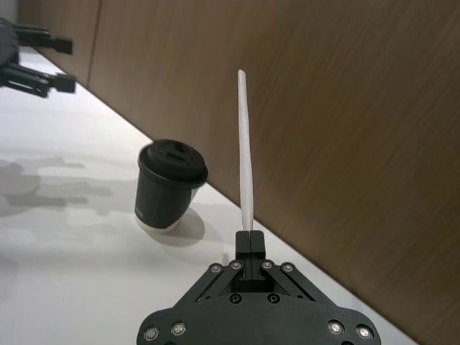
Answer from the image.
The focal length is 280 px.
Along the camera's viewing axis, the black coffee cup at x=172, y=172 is 32.3cm out.
